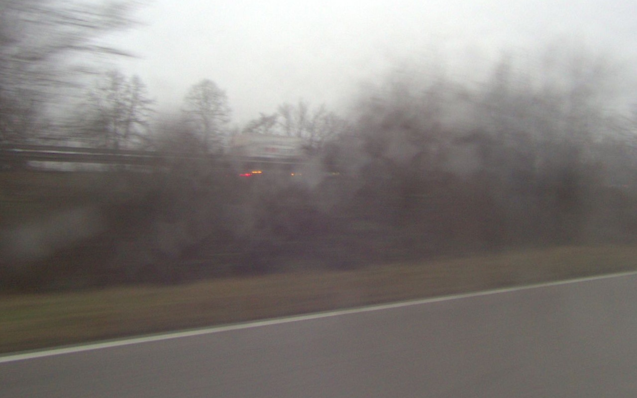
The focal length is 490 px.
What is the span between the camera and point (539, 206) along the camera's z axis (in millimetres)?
15273

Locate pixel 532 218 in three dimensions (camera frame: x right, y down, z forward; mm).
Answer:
(6652, 563, 15344)

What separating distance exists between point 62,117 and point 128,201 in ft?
11.5

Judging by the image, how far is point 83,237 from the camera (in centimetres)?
882

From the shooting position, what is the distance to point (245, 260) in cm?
1022

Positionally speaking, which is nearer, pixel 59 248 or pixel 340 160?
pixel 59 248

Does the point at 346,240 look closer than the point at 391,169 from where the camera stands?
Yes

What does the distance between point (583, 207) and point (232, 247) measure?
39.5ft

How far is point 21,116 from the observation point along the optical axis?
427 inches

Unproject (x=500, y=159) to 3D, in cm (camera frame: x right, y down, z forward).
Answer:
(549, -116, 1483)

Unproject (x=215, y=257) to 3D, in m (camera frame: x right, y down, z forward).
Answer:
(-2.08, 1.14, 9.89)

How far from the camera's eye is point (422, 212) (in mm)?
14030

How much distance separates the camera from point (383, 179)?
13.5 m

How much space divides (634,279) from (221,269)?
7407mm

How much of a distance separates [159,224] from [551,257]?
8245mm

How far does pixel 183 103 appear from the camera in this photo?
14793 millimetres

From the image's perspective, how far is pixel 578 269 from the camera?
8829 millimetres

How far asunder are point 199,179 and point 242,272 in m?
2.15

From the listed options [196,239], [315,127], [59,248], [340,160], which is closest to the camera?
[59,248]

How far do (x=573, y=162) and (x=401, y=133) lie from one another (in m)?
6.19

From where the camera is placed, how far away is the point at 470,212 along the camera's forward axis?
544 inches

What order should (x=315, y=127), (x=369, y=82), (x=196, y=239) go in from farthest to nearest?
(x=315, y=127) > (x=369, y=82) > (x=196, y=239)

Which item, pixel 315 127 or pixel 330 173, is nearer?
pixel 330 173
